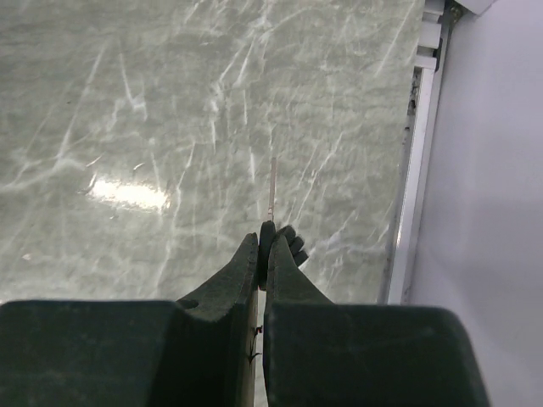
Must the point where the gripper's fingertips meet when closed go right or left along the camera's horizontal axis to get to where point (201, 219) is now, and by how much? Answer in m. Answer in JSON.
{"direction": "left", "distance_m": 0.052}

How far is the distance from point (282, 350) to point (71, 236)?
0.268 metres

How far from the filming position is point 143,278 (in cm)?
24.9

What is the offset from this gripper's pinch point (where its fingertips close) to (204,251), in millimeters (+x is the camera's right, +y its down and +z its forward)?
(-50, 19, 101)

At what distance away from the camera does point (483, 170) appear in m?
0.228

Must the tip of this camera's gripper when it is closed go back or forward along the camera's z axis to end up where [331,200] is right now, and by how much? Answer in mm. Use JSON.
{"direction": "forward", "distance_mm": 105}

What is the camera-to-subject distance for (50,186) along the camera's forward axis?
0.819 ft

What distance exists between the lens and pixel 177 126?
0.253 m

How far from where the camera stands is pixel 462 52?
0.276 meters

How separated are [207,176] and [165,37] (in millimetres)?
113

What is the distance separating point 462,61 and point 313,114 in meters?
0.138

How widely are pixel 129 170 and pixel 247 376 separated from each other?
0.714 feet

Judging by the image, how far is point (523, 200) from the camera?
18.8cm

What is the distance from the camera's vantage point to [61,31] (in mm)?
254

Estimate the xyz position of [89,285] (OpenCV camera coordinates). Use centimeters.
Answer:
(-14.1, 6.3, 24.8)

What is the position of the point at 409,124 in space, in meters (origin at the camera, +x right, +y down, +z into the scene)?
(0.104, -0.061, 0.263)

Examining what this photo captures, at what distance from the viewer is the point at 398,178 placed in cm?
25.6

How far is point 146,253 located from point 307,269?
122 mm

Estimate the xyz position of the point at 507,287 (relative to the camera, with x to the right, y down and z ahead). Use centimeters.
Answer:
(13.1, 4.9, 18.7)

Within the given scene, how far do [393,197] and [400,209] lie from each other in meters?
0.011

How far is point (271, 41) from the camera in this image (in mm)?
257

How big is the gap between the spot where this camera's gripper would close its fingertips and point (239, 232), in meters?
0.105
